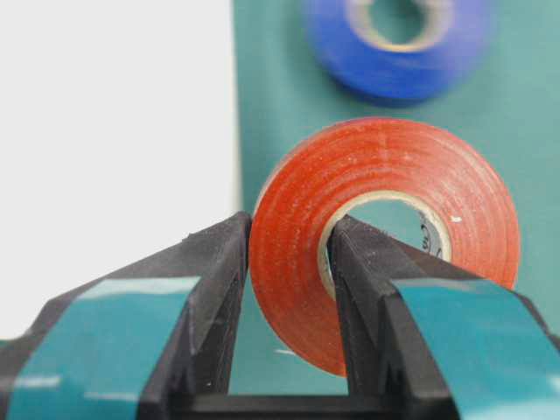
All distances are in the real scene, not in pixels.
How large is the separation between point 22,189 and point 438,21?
191mm

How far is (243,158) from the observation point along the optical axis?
252 millimetres

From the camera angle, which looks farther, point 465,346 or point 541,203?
point 541,203

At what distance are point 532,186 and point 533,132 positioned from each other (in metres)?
0.024

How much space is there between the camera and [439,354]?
0.251 ft

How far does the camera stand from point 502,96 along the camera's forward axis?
0.246m

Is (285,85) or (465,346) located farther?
(285,85)

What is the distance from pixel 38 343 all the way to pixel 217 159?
0.177m

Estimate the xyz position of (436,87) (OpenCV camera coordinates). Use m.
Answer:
(0.067, -0.046, 0.230)

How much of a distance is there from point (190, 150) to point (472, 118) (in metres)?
0.124

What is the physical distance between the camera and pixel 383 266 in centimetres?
10.6

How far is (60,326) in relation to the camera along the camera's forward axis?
0.268 feet

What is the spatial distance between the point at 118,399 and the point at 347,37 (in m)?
0.195

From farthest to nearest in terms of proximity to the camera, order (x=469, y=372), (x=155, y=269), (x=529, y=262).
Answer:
(x=529, y=262) > (x=155, y=269) > (x=469, y=372)

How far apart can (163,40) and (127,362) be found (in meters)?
0.206

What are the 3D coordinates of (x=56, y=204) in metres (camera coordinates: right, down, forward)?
(-0.094, 0.001, 0.249)

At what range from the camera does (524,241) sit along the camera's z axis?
24.0cm

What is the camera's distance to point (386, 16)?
252 mm

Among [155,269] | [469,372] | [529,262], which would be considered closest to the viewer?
[469,372]

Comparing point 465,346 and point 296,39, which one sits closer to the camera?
point 465,346

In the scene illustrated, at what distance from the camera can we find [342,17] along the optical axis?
235mm

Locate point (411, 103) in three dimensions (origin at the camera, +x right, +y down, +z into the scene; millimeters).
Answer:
(60, -42, 242)

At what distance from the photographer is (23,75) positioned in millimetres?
257
